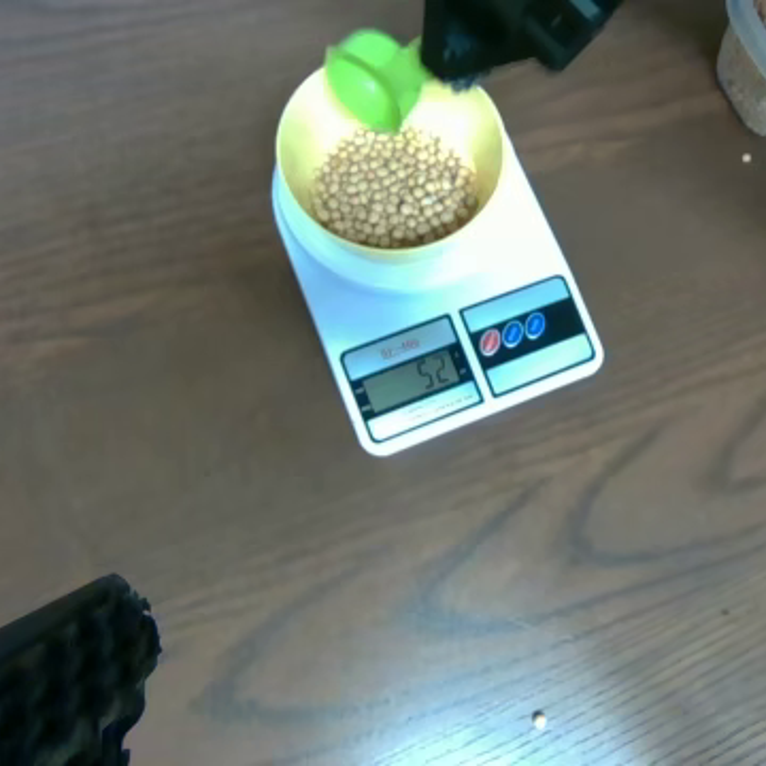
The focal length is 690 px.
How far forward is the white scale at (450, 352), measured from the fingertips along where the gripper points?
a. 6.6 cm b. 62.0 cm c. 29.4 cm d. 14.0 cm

c

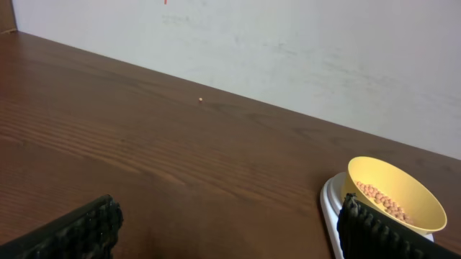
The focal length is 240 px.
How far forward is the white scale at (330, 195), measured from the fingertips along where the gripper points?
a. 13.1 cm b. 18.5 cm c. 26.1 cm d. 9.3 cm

b

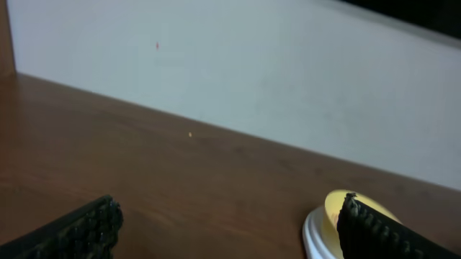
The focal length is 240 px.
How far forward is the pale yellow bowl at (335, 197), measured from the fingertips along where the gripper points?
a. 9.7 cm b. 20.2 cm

b

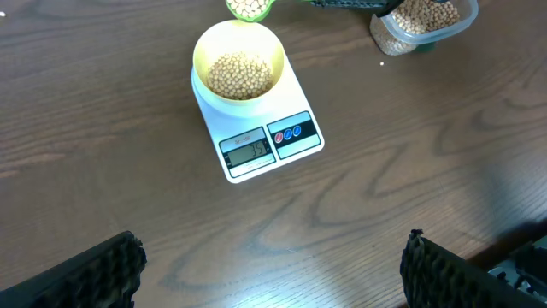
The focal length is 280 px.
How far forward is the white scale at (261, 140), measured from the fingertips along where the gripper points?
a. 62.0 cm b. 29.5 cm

b

